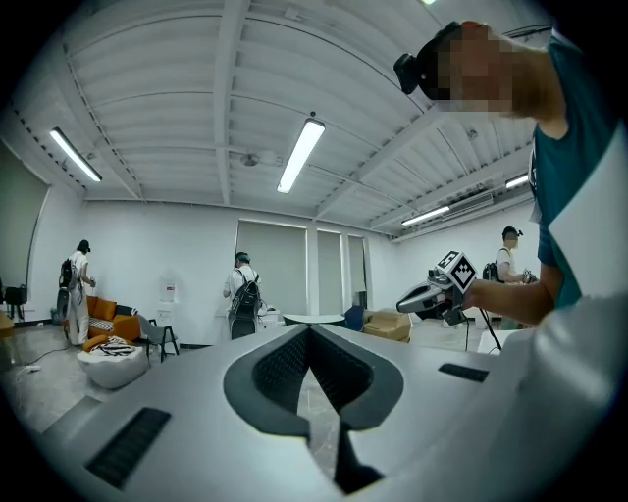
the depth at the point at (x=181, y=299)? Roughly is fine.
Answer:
The point at (x=181, y=299) appears at a camera distance of 219cm.
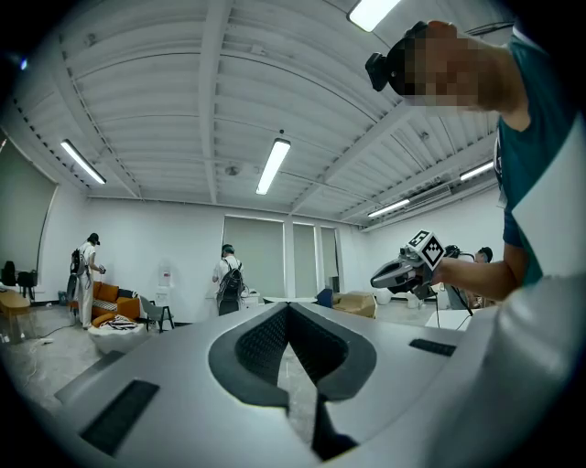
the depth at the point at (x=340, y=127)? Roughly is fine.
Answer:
The point at (x=340, y=127) appears at a camera distance of 155cm.
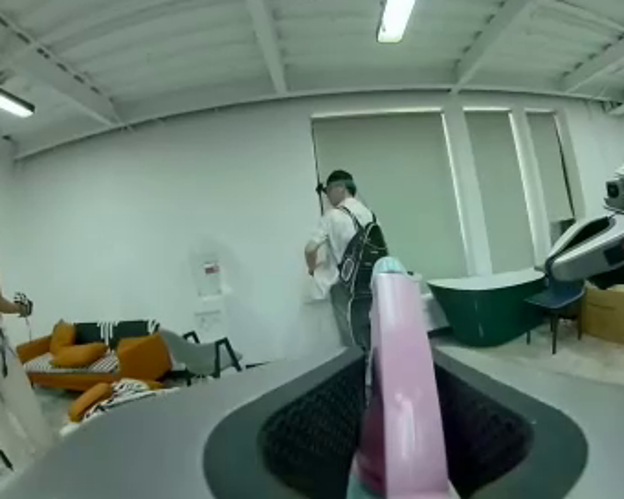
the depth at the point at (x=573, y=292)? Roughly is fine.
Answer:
The point at (x=573, y=292) appears at a camera distance of 178cm.
